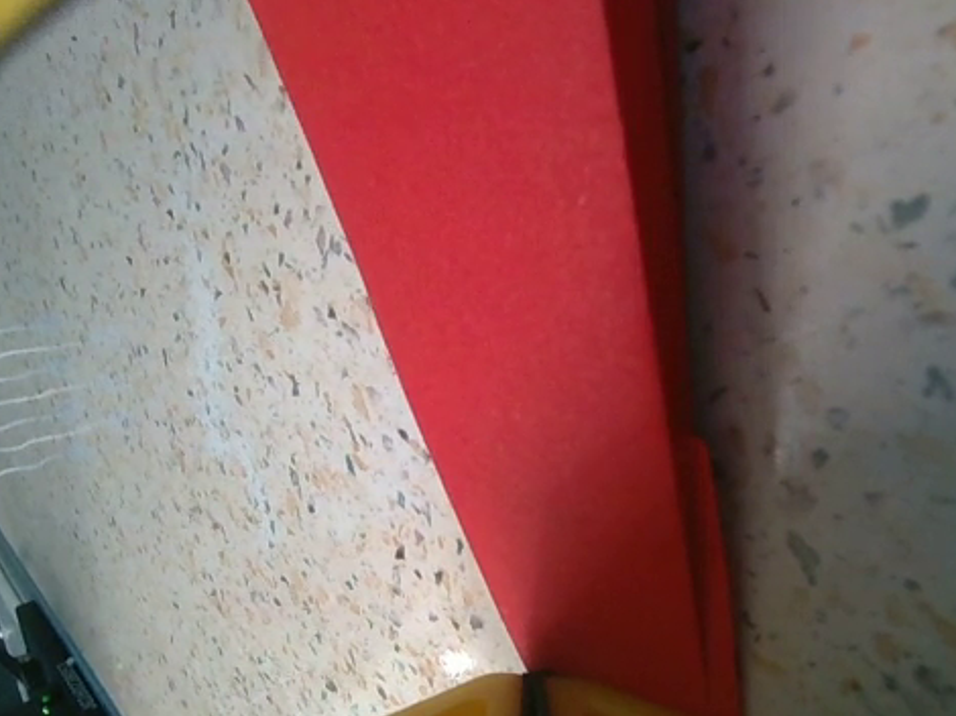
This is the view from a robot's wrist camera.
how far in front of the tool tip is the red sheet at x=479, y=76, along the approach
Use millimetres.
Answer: Close to 7 millimetres.
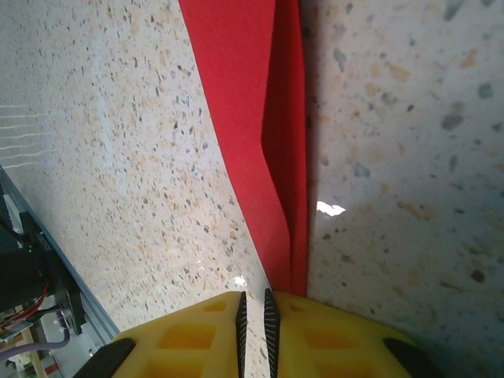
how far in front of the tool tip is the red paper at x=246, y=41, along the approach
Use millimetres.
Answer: Close to 12 millimetres.
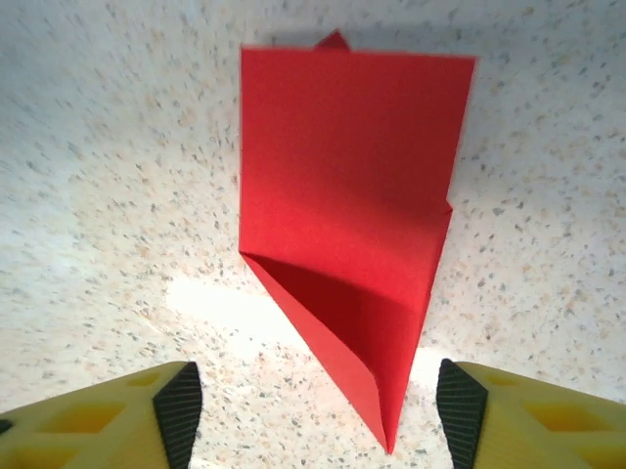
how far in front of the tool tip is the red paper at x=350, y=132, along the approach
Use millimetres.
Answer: Close to 111 millimetres.
